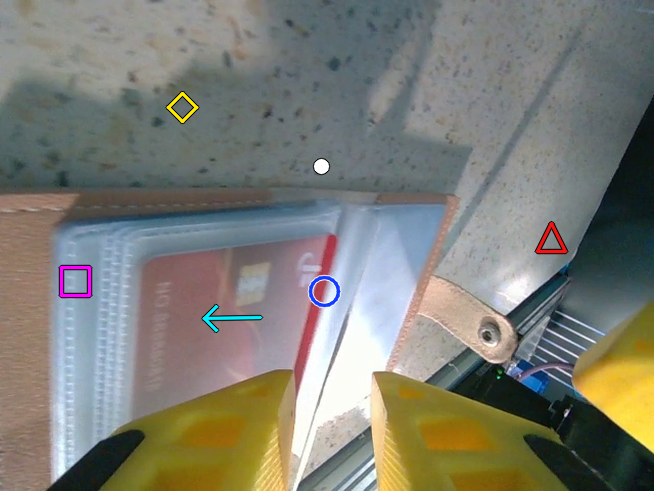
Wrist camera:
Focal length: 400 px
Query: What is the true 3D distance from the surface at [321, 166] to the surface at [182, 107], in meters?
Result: 0.044
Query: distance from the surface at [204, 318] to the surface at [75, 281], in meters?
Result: 0.029
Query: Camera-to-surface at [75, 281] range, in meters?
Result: 0.068
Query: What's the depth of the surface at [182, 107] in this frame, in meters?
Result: 0.077
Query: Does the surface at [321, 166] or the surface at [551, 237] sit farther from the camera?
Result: surface at [551, 237]
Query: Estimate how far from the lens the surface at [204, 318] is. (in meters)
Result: 0.090
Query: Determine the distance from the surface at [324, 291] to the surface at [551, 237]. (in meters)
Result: 0.344
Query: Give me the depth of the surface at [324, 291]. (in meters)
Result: 0.122
